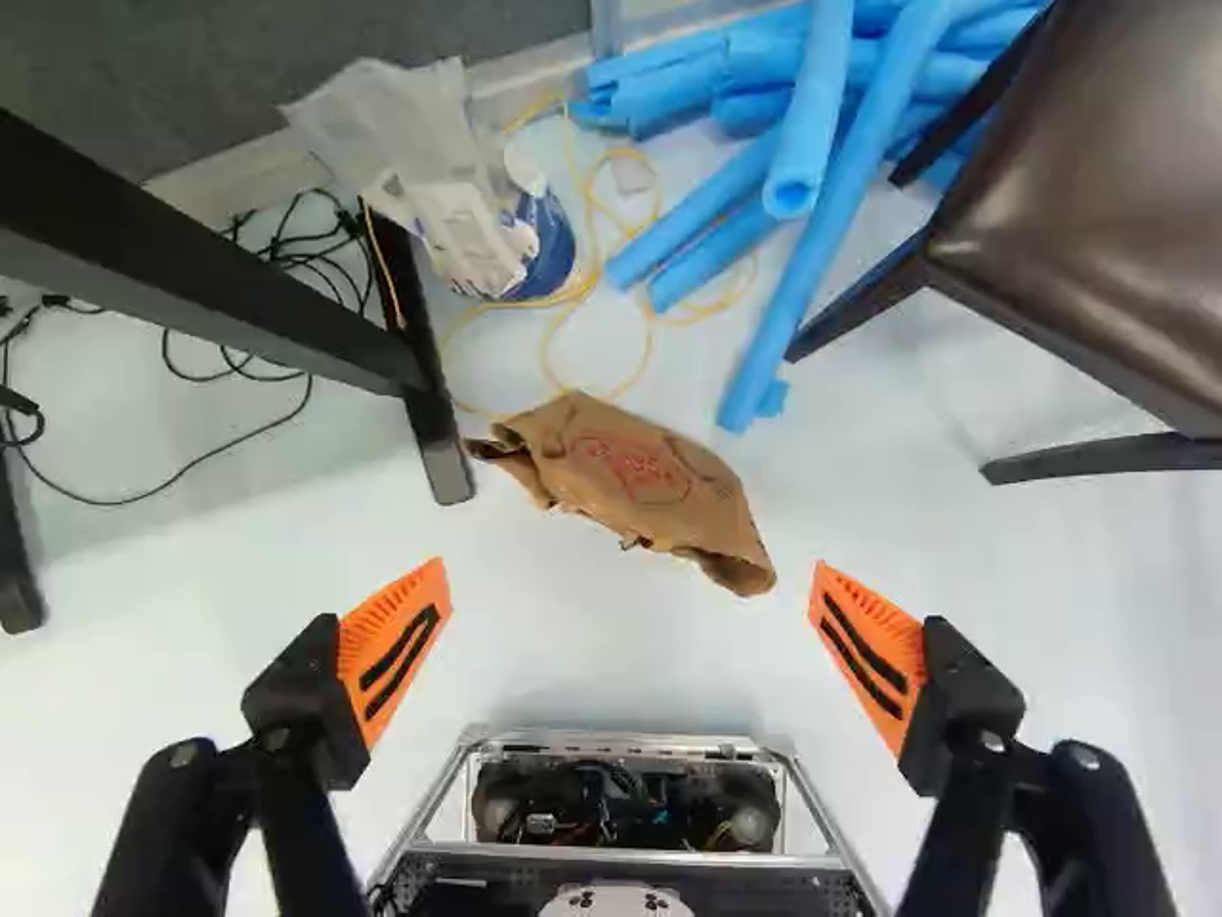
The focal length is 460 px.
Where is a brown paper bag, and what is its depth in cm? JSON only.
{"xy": [592, 459], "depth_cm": 58.6}
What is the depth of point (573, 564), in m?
0.811
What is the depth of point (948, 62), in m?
0.616
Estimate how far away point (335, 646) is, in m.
0.127
